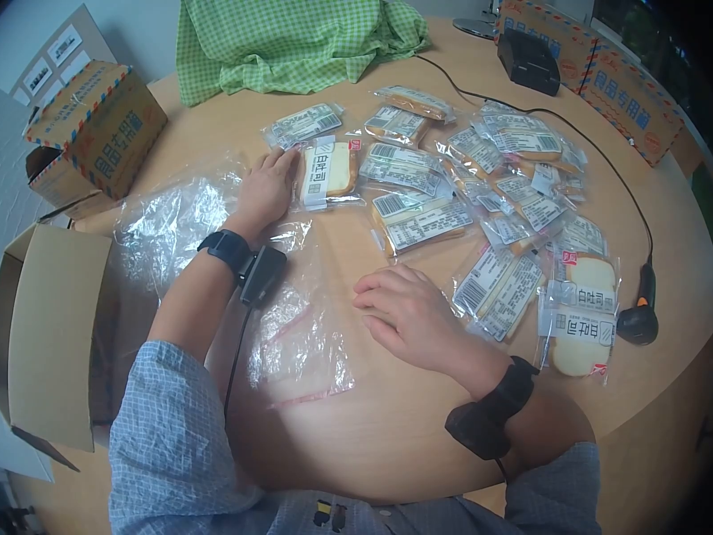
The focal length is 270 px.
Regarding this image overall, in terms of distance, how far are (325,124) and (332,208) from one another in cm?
16.5

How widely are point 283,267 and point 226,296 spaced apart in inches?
3.01

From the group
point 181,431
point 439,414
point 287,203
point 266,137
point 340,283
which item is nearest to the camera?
point 181,431

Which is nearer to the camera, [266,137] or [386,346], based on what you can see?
[386,346]

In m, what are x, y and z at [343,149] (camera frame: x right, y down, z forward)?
(-0.015, -0.168, 0.362)

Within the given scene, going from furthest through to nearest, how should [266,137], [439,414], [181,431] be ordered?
[266,137] > [439,414] > [181,431]

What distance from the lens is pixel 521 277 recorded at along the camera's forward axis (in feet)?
0.915

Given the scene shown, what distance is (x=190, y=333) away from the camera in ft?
0.722

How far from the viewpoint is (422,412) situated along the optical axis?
0.245 m

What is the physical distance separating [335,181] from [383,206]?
0.070 meters

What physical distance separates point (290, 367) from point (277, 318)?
0.065 m

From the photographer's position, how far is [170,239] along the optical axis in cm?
33.7

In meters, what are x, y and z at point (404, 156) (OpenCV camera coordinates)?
(0.069, -0.151, 0.351)

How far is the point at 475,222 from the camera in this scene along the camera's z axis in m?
0.317

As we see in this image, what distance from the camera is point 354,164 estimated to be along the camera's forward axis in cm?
34.8

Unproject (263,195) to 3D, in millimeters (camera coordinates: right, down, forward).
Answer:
(-114, -90, 319)

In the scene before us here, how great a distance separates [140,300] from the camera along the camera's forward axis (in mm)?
312

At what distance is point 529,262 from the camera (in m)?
0.283

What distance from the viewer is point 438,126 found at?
386 millimetres

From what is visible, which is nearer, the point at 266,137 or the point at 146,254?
the point at 146,254

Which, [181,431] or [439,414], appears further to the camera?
[439,414]

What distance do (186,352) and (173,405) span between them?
63 millimetres

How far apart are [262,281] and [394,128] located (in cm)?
27.8
